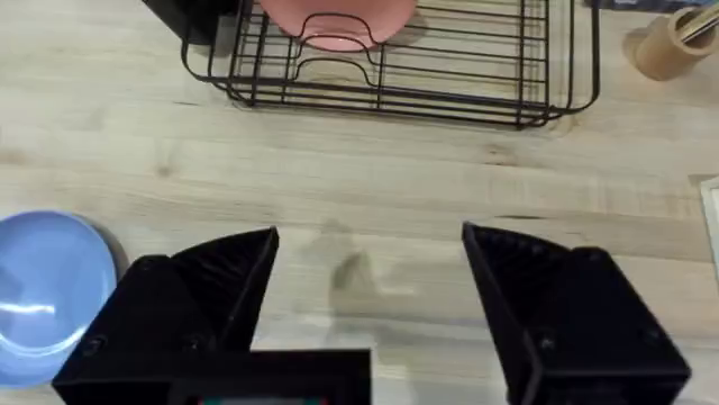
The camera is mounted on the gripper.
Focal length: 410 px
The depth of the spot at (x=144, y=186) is 18.3 in.
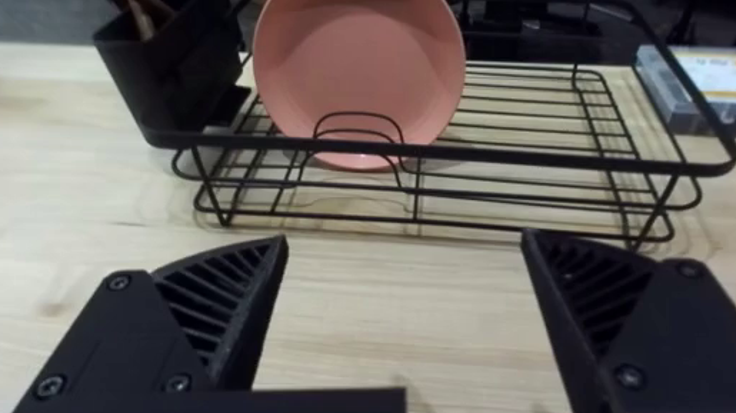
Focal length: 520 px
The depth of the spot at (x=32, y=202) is 17.8 in.
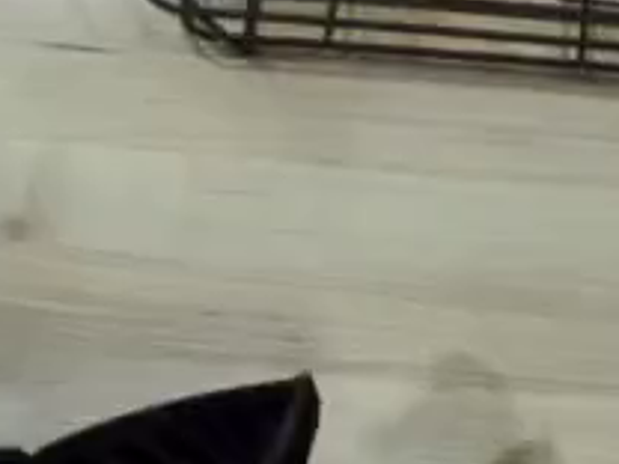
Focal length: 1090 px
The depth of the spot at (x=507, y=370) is 17.6 in.
